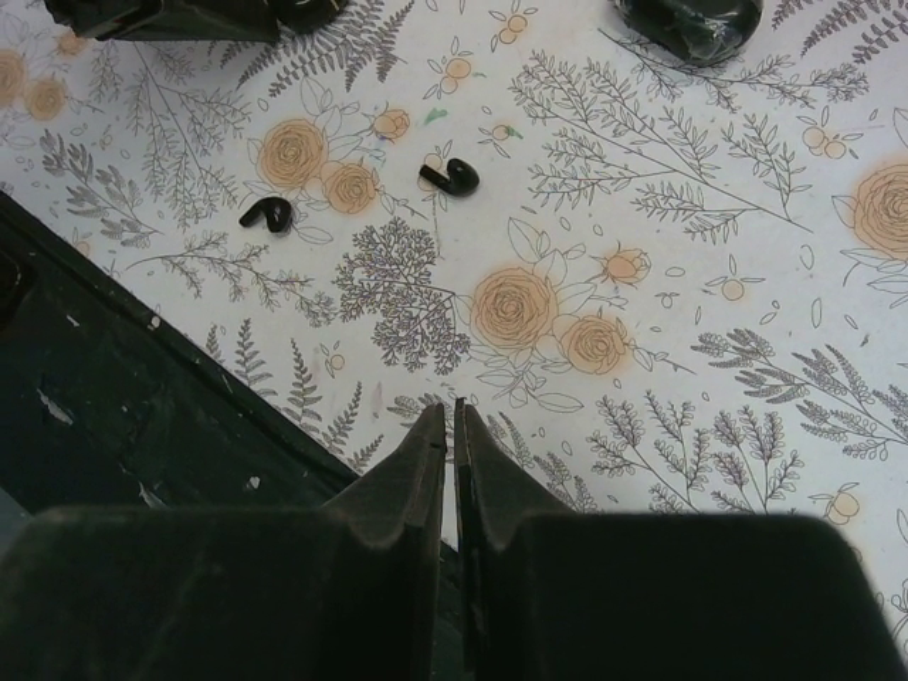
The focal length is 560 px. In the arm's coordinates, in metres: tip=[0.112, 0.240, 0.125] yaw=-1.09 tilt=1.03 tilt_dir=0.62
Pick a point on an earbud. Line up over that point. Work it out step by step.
Earbud: at (275, 209)
Where the gripper would land: (506, 421)
Gap right in the image ≈ -0.115 m
Gap up in the image ≈ 0.108 m
Image right, in the arm's axes = (cos(yaw), sin(yaw)) = (cos(-1.09), sin(-1.09)) = (0.462, -0.887)
Image up, in the arm's axes = (-sin(yaw), cos(yaw)) = (0.887, 0.462)
Move = gap right · image right + gap up · image up = -0.115 · (0.462, -0.887) + 0.108 · (0.887, 0.462) = (0.043, 0.152) m
Goal = tip + move = (0.112, 0.240) + (0.043, 0.152) = (0.155, 0.392) m
Distance to move = √(0.043² + 0.152²) = 0.158 m
Already lined up (within 0.02 m)? 0.158 ≥ 0.02, so no
